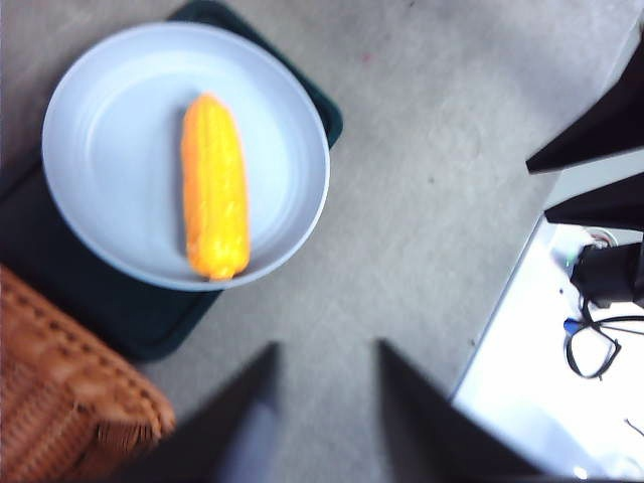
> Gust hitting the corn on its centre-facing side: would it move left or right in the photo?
left
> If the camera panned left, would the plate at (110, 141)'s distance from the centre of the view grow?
no
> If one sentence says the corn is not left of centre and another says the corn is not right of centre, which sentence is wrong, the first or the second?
the first
